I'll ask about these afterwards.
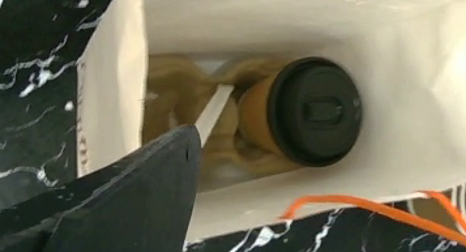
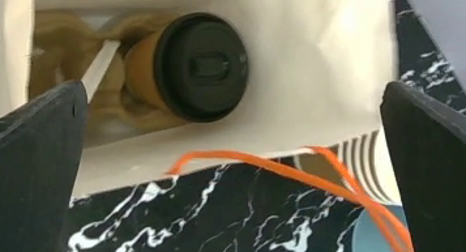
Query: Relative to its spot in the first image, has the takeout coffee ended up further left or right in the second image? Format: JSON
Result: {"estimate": "left"}
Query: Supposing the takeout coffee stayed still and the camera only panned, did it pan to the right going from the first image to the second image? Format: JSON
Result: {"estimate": "yes"}
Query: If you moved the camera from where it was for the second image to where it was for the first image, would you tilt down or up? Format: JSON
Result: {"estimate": "up"}
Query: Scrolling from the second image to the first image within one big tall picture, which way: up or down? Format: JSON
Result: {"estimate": "up"}
